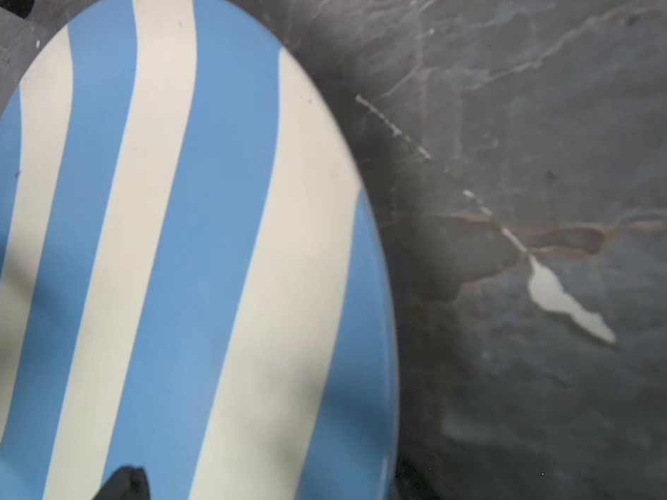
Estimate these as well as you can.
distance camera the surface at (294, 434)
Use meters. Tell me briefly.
In camera coordinates, the surface at (294, 434) has a depth of 0.106 meters.
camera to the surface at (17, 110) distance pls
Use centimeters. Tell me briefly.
The surface at (17, 110) sits 18.1 centimeters from the camera.
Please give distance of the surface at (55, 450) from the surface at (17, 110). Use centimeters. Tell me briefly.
The 3D distance between the surface at (55, 450) and the surface at (17, 110) comes to 13.0 centimeters.
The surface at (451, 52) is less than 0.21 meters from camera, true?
yes
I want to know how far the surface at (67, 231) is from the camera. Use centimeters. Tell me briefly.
The surface at (67, 231) lies at roughly 16.1 centimeters from the camera.
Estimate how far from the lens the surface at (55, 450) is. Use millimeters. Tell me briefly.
The z-distance from the camera to the surface at (55, 450) is 157 millimeters.
